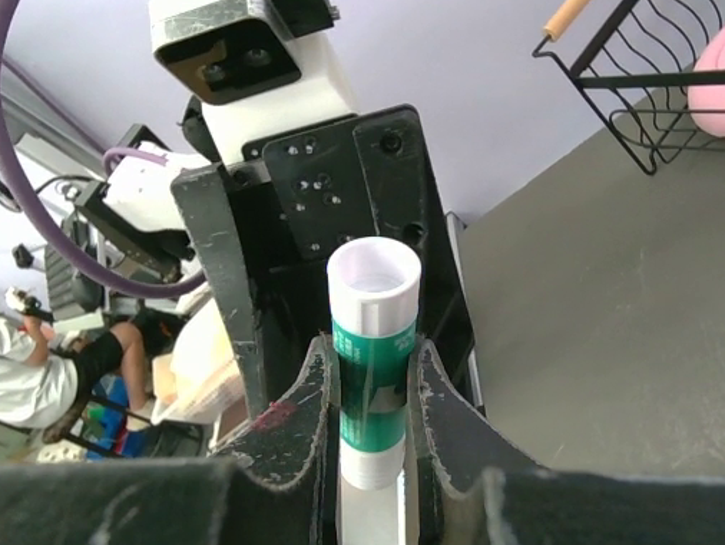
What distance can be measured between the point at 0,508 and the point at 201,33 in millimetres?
177

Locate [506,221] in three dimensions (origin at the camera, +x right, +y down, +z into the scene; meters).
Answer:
(0.199, -0.070, 0.764)

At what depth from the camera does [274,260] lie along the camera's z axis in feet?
0.76

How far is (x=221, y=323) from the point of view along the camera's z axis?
3.657 feet

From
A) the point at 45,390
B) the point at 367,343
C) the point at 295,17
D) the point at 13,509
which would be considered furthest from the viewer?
the point at 45,390

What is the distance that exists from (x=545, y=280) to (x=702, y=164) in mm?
205

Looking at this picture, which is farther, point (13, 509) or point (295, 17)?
point (295, 17)

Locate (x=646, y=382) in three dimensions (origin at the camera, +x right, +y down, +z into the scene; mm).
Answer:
(252, 97, 481)

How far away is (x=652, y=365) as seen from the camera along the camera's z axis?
486mm

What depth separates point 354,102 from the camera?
222 millimetres

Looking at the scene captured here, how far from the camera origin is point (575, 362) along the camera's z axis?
553 mm

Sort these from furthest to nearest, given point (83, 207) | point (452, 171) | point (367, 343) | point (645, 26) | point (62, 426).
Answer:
point (62, 426), point (452, 171), point (645, 26), point (83, 207), point (367, 343)

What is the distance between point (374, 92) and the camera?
75.4 centimetres

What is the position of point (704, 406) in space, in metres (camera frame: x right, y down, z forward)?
(0.275, 0.108, 0.431)

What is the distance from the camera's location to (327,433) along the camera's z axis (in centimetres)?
8.5

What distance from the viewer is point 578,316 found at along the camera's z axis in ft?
1.90

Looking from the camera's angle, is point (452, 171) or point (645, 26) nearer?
point (645, 26)

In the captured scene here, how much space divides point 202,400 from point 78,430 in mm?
2567

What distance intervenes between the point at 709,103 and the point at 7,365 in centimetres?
284.2

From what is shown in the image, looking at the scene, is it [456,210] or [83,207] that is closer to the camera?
[83,207]

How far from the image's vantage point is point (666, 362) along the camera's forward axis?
0.48 m

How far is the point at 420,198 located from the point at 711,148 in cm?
50.6

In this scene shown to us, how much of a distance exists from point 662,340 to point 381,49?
1.574 ft
